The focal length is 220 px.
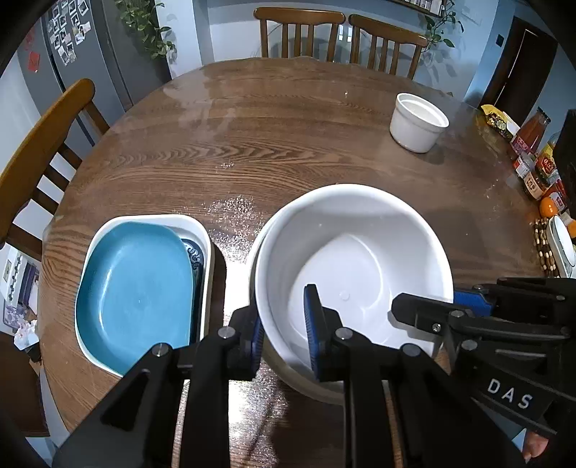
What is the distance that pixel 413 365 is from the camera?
0.186 feet

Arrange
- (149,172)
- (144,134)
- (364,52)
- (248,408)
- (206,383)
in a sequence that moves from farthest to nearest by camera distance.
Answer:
(364,52)
(144,134)
(149,172)
(248,408)
(206,383)

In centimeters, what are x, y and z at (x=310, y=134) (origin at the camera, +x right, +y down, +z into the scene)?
(2.7, -12.5, 25.2)

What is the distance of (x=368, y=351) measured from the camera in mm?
66

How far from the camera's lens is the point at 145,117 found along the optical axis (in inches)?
11.48

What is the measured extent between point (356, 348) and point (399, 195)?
19.0 centimetres

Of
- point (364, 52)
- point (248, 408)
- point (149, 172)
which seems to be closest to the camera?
point (248, 408)

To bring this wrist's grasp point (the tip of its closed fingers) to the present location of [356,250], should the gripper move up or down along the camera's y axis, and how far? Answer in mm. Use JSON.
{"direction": "up", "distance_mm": 25}

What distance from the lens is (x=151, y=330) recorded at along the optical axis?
0.134 metres

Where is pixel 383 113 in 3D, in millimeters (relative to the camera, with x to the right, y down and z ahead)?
(153, -196, 292)

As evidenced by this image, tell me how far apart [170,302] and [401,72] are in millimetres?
1402

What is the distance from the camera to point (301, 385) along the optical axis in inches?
3.52

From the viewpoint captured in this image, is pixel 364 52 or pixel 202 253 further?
pixel 364 52

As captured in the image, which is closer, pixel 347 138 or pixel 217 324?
pixel 217 324

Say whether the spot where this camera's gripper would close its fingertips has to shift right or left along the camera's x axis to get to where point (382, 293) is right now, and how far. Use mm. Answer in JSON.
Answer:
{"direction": "right", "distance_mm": 62}

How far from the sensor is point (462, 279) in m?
0.167

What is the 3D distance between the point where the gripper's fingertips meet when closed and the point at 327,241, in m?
0.042

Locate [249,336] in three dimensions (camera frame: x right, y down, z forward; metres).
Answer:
(-0.015, 0.039, 0.078)

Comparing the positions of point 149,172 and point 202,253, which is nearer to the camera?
point 202,253

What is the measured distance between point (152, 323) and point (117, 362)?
0.049 m

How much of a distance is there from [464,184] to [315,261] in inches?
10.22

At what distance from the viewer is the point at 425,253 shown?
0.114 metres

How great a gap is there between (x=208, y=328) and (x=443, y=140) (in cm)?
40.7

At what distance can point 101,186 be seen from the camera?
8.53 inches

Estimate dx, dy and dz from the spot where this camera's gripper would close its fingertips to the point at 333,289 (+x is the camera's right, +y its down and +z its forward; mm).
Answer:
(29, -2, 3)

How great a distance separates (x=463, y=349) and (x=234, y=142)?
276 mm

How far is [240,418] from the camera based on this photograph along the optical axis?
0.116 meters
